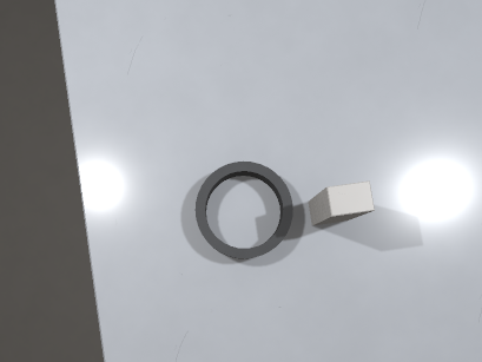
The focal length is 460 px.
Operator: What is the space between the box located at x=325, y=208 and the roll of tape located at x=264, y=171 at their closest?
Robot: 2 cm
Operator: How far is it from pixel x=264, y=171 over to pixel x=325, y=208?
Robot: 8 cm
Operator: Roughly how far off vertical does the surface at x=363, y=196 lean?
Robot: 90°
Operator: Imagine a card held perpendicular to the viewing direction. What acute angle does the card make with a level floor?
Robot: 11°
